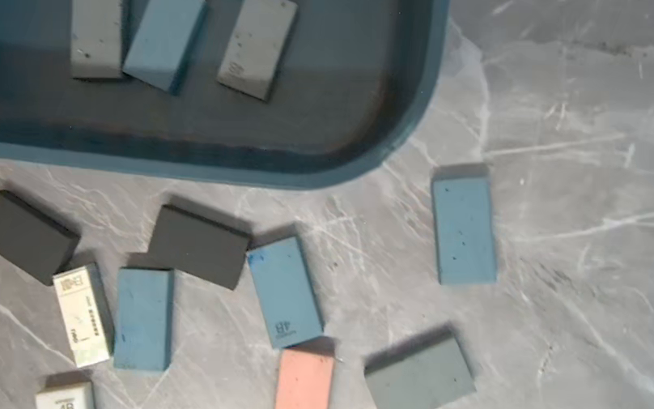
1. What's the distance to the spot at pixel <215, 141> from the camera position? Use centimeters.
25.8 centimeters.
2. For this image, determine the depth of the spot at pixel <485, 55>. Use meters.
0.257 meters.
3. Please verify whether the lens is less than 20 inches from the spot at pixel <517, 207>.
Yes.
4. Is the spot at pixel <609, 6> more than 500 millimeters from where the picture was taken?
No.
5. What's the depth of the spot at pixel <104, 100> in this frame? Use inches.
10.2 inches.
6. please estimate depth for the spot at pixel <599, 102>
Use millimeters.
255 millimeters.
